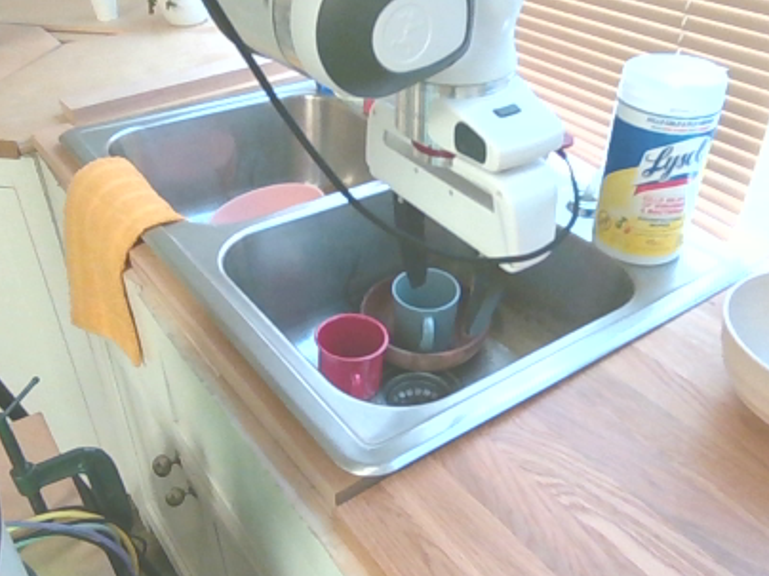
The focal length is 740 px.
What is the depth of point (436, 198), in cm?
58.4
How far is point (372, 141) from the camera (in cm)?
63.7
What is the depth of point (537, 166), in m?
0.51
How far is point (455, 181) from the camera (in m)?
0.56
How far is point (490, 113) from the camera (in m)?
0.50
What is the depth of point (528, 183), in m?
0.50
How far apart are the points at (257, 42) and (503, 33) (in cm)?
16.1
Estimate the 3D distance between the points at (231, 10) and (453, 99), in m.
0.16
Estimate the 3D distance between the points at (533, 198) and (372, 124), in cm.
18.3
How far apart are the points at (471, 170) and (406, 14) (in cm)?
13.2
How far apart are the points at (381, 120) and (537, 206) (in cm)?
17.0
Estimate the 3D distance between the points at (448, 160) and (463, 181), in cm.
1.9
